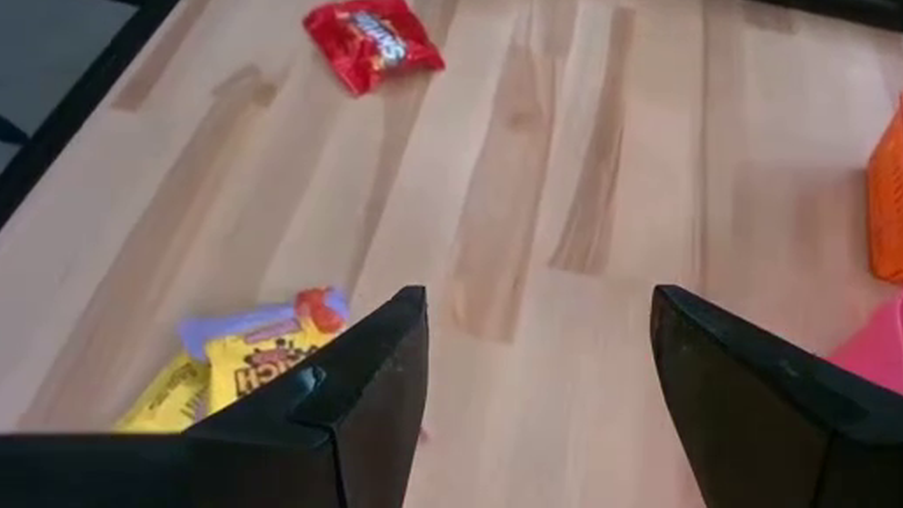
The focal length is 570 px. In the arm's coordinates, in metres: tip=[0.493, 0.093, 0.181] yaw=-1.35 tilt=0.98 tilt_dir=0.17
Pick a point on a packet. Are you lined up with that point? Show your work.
Packet: pixel (366, 30)
Spot straight below the gripper: (494, 489)
Gap right in the picture: about -0.092 m
Gap up in the picture: about 0.275 m
Picture right, in the arm's axes = (cos(yaw), sin(yaw)) = (cos(-1.35), sin(-1.35)) = (0.219, -0.976)
Picture up, in the arm's axes = (-sin(yaw), cos(yaw)) = (0.976, 0.219)
Move = gap right * picture right + gap up * picture up = -0.092 * (0.219, -0.976) + 0.275 * (0.976, 0.219) = (0.248, 0.150) m
New position = tip + move = (0.493, 0.093) + (0.248, 0.150) = (0.741, 0.243) m
Distance to move = sqrt(0.248^2 + 0.150^2) = 0.290 m
Lined up (within 0.02 m)? 0.290 >= 0.02, so no
